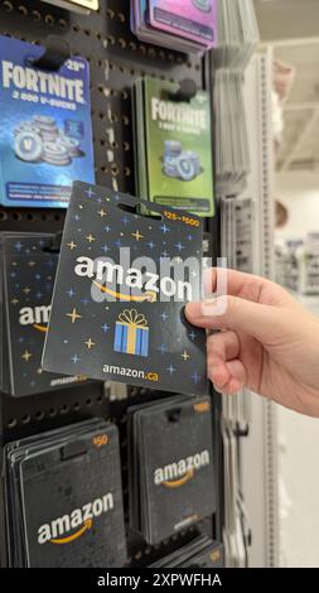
Determine the physical width of the amazon gift card at pixel (126, 293). Answer in centimetres. Format: JSON
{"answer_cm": 10.1}

